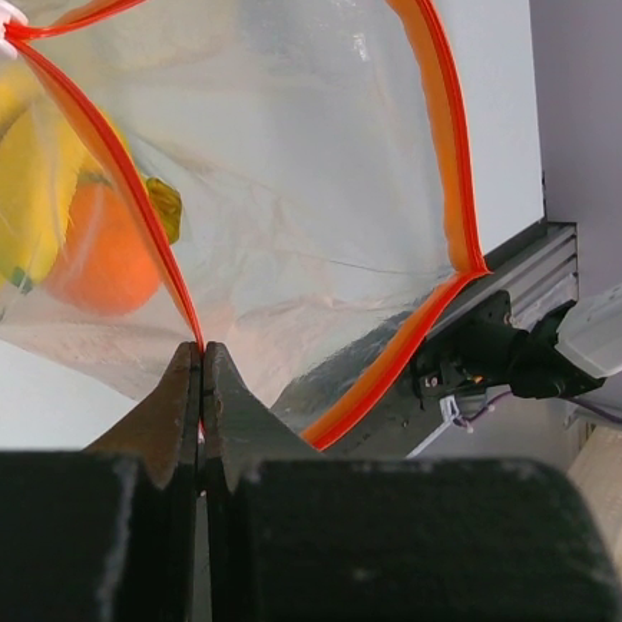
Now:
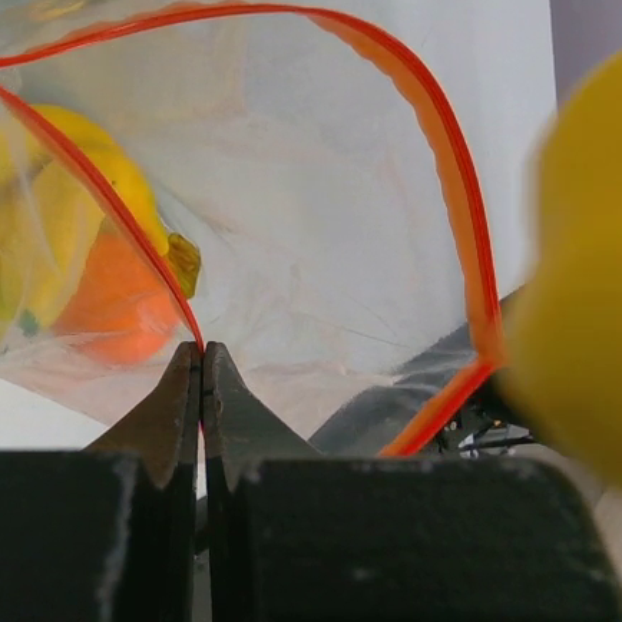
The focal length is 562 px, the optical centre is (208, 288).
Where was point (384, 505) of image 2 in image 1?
on the gripper
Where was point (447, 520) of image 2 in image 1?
on the gripper
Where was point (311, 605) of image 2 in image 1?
on the gripper
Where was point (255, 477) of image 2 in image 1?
on the gripper
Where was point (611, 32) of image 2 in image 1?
out of view
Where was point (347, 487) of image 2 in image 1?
on the gripper
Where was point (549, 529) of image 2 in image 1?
on the gripper
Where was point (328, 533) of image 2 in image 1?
on the gripper
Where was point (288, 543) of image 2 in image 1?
on the gripper
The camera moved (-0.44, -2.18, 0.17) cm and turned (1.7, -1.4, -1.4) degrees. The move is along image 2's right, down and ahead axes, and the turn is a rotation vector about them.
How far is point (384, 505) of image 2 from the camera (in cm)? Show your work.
In image 1: it moves with the camera, so can't triangulate
Depth ≈ 3.3 cm
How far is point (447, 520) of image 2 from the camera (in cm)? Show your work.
In image 1: it moves with the camera, so can't triangulate
Depth ≈ 3.2 cm
